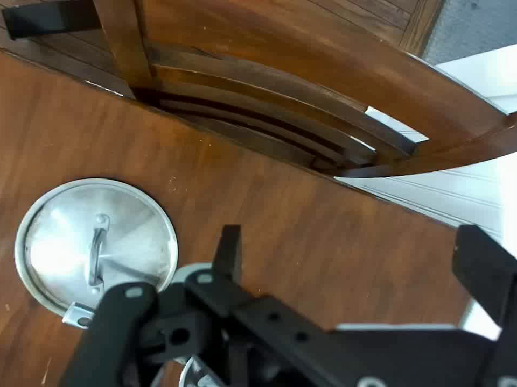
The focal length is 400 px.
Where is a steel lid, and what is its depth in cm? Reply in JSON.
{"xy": [93, 216], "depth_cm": 50.2}
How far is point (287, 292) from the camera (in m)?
0.579
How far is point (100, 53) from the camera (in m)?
1.210
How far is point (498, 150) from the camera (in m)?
0.433
